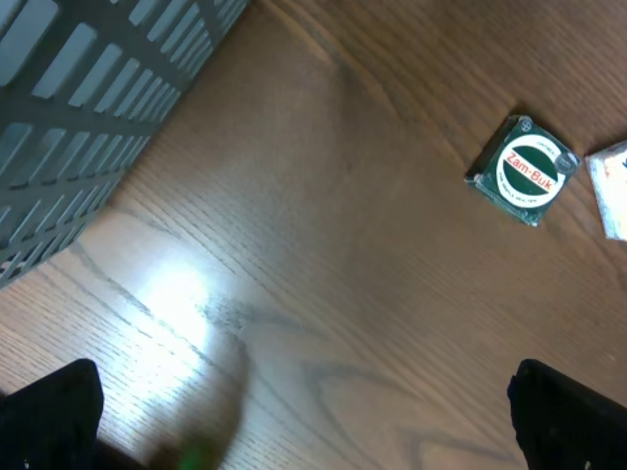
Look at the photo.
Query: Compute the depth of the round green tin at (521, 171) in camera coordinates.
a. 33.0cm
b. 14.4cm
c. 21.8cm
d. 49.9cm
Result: a. 33.0cm
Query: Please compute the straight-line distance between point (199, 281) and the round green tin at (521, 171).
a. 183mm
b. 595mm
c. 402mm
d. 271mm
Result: d. 271mm
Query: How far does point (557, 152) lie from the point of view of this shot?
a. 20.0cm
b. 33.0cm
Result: b. 33.0cm
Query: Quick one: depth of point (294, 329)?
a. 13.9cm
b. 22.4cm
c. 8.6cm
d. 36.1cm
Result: d. 36.1cm
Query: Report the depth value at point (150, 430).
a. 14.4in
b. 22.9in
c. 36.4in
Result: a. 14.4in
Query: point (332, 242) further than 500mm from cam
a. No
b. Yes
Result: a. No
